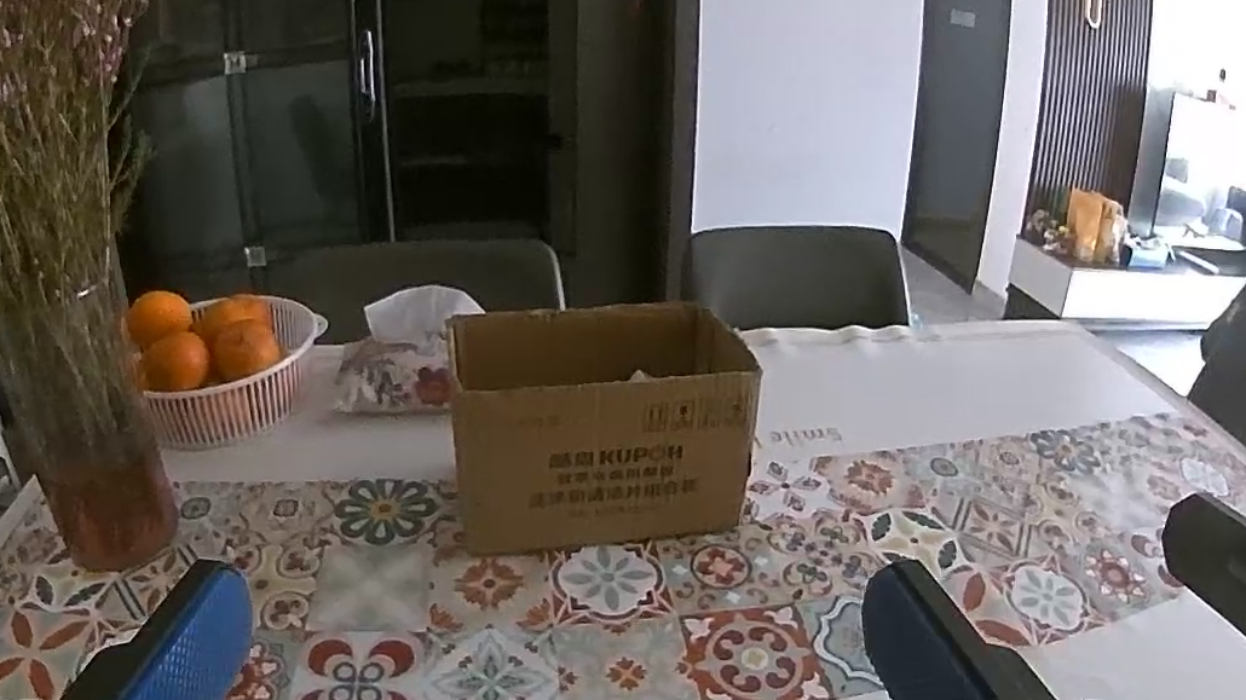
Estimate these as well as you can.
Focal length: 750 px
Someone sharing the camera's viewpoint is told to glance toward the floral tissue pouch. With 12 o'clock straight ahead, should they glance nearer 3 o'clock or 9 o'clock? 9 o'clock
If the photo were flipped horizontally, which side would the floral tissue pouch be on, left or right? right
